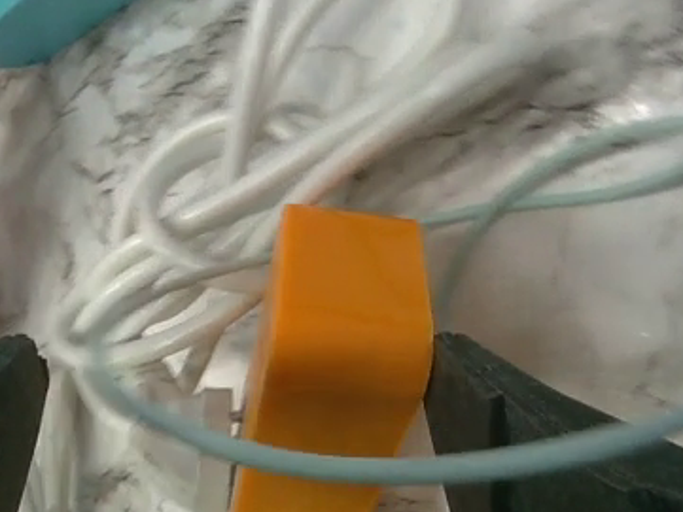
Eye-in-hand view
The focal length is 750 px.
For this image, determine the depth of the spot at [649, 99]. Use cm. approximately 17.7 centimetres
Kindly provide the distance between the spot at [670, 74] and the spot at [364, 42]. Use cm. approximately 8.6 centimetres
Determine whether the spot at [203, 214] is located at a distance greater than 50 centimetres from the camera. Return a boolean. false
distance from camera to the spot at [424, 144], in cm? approximately 21.5 centimetres
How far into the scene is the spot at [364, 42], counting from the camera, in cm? approximately 22.2 centimetres
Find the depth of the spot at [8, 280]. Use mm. approximately 388 millimetres
